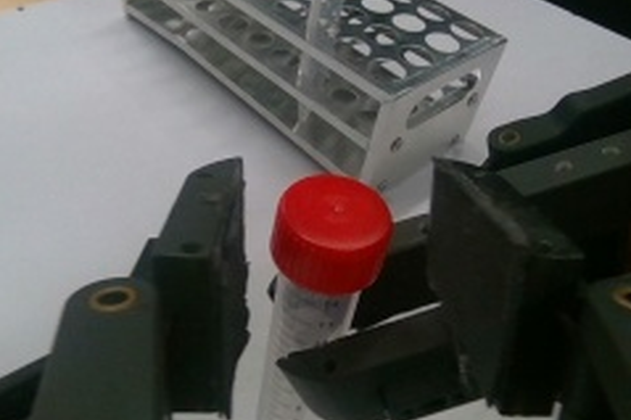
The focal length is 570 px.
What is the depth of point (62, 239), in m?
0.277
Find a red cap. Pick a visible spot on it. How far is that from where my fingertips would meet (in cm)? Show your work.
Where the fingertips would meet: at (331, 231), depth ≈ 11.2 cm
Red cap: at (331, 231), depth ≈ 9.8 cm
Ahead = object depth − fingertip depth = 9.8 − 11.2 = -1.4 cm
Right of the fingertips ≈ -0.1 cm
Down from the fingertips ≈ -0.1 cm
Distance = √(ahead² + right² + down²) = √((-1.4)² + (-0.1)² + (-0.1)²) = 1.4 cm
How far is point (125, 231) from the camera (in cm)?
28.5
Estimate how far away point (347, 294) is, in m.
0.103
